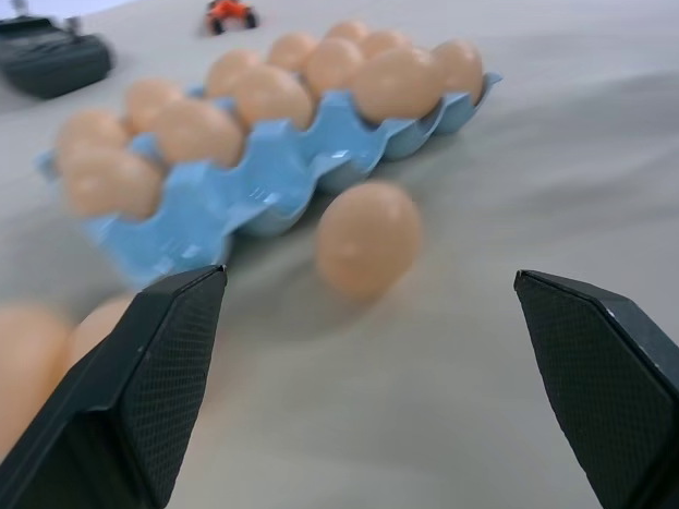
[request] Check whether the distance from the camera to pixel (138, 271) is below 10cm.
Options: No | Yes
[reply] No
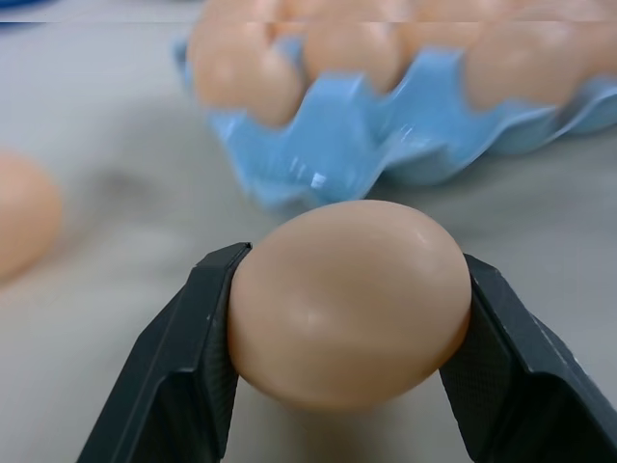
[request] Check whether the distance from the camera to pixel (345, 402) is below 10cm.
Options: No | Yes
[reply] Yes
